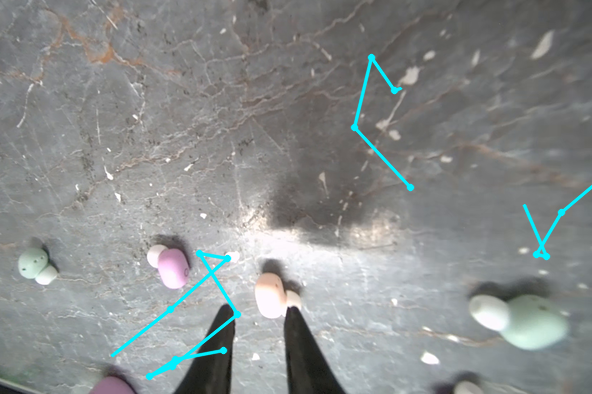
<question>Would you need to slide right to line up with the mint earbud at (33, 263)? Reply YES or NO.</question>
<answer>NO</answer>
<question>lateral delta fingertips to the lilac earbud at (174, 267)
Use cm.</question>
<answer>4.6 cm to the left</answer>
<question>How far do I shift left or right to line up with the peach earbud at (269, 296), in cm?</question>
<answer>0.6 cm to the right</answer>
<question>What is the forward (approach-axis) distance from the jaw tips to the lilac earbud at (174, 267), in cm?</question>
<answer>3.7 cm</answer>
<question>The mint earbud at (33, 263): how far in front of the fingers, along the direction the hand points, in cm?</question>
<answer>6.6 cm</answer>
